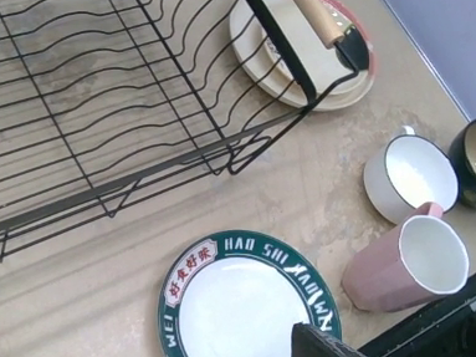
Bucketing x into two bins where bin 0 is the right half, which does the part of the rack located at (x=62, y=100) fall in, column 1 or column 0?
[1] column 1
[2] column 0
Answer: [1] column 1
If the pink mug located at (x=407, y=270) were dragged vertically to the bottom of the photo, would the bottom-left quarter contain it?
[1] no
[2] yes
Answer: [1] no
